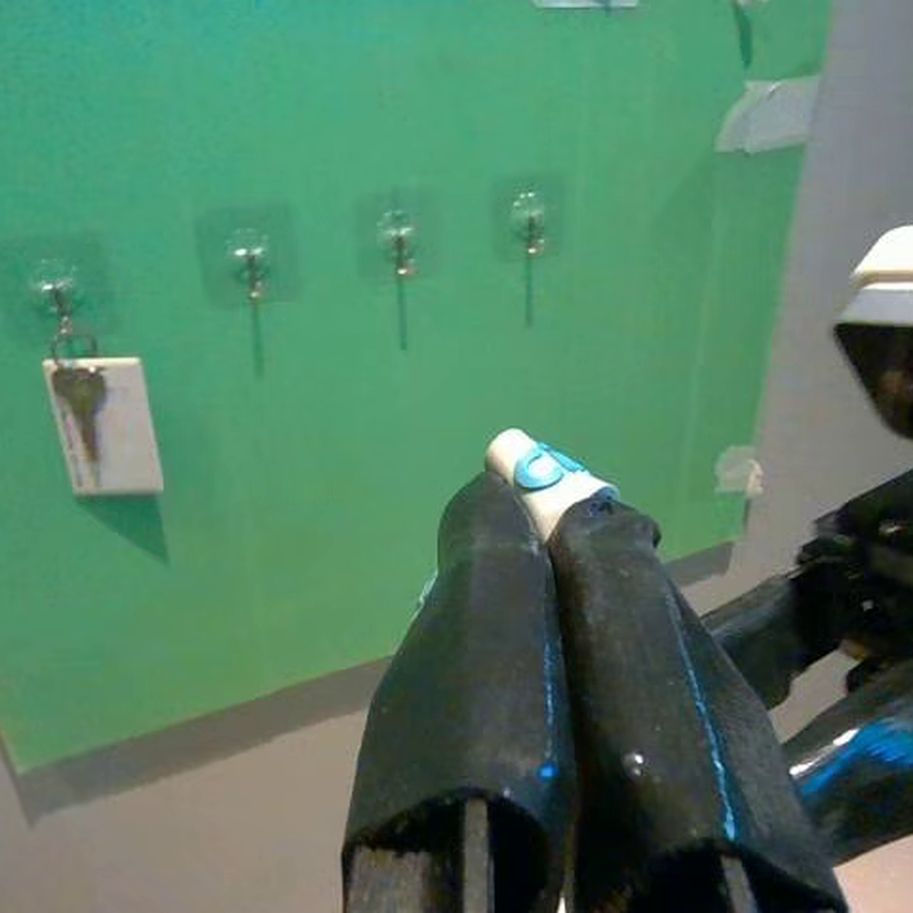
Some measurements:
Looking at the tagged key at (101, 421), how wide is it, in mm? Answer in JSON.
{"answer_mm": 50}
